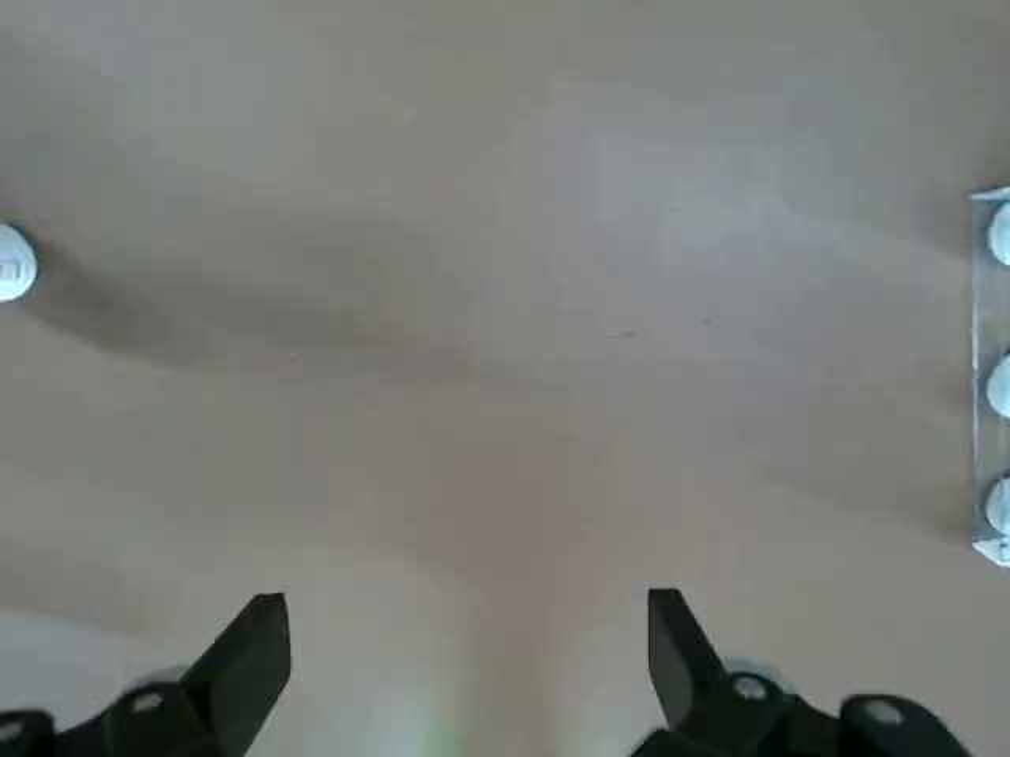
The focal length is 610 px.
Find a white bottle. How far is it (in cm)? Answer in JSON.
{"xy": [19, 267], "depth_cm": 48.9}
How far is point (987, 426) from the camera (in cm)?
57.1
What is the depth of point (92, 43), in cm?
46.6
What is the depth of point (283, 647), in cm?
13.5
